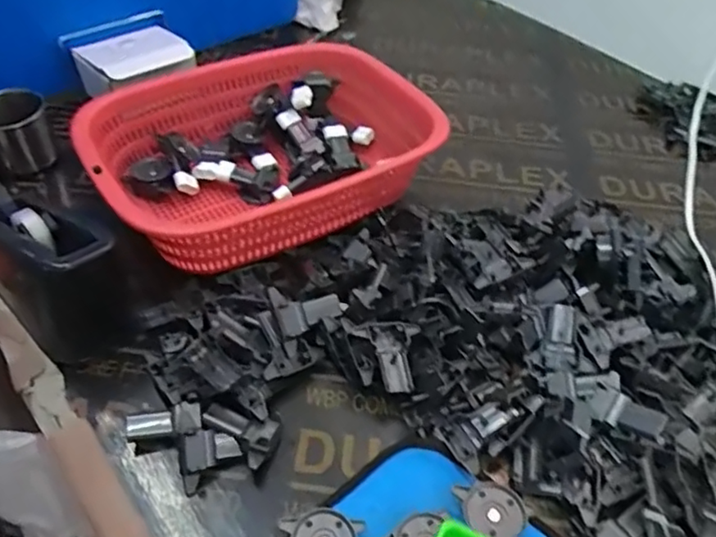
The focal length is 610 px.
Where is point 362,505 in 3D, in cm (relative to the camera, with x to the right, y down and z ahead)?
(0.3, 17.0, 43.3)

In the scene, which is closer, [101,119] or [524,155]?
[101,119]

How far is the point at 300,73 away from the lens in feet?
2.374

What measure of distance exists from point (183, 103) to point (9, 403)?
0.744 meters

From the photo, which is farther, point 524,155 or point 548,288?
point 524,155

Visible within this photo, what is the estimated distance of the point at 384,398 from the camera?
506 mm

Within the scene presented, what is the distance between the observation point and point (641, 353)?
507 mm

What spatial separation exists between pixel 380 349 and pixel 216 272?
7.08 inches

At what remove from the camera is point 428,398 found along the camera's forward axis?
1.540 feet

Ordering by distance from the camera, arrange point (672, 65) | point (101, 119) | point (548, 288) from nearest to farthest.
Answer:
point (548, 288) → point (101, 119) → point (672, 65)

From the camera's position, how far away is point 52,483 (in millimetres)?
729

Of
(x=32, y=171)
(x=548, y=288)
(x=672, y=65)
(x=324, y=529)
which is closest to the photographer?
(x=324, y=529)

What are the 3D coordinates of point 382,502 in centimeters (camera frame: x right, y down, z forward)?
(1.7, 16.8, 43.4)

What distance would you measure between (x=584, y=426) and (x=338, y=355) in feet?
0.660

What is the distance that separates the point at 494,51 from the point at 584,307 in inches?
22.61

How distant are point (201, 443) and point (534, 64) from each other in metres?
0.794

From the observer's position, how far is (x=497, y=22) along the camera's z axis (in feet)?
3.290

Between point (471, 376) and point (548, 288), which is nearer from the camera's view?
point (471, 376)

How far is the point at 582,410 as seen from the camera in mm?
455

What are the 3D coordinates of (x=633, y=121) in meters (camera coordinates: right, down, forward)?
(0.374, -0.199, 0.841)

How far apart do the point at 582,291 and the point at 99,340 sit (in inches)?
16.89

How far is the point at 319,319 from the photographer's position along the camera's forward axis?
1.695 ft

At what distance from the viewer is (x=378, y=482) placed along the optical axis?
446 mm
